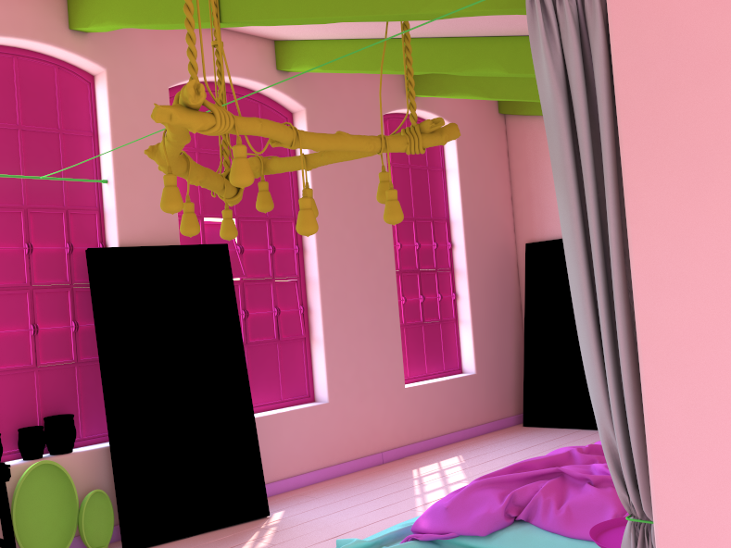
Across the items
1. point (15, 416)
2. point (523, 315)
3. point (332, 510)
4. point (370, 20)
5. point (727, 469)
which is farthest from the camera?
point (523, 315)

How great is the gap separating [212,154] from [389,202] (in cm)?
369

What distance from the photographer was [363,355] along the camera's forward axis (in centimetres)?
818

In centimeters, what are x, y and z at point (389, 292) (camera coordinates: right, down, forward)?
(25, 20, 853)

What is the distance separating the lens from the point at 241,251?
744 cm

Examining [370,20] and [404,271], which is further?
[404,271]

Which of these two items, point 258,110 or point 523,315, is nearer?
point 258,110

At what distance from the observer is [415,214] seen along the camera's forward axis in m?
9.26

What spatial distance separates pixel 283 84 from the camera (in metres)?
7.72

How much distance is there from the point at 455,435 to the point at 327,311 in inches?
90.2

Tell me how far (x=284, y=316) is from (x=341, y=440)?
51.6 inches

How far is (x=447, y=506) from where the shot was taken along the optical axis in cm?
523

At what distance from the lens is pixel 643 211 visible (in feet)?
9.02

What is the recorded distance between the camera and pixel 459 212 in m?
9.56

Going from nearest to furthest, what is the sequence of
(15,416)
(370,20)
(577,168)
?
1. (577,168)
2. (370,20)
3. (15,416)

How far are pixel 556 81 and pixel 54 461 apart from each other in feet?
15.0

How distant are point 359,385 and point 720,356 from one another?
18.7ft

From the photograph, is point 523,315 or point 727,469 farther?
point 523,315

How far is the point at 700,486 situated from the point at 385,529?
11.6ft

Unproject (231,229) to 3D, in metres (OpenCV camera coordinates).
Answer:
(-0.76, -0.25, 4.66)

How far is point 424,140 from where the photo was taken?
4.24 meters

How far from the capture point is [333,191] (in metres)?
8.07

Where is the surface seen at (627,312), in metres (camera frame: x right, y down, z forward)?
(0.92, 0.14, 2.87)
